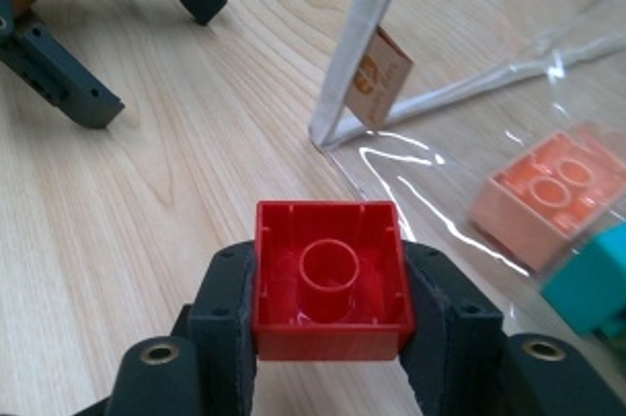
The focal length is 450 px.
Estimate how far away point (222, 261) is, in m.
0.090
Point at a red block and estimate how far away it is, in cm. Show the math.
Position in the image: (333, 312)
Edge pixels: (333, 203), (333, 359)
Size in pixels = 359 − 203 = 156 px
True size ≈ 3.1 cm
Depth = focal length × true size / size in pixels = 450 × 3.1 / 156 = 8.9 cm
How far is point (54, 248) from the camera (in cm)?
15.6
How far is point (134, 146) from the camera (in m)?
0.186
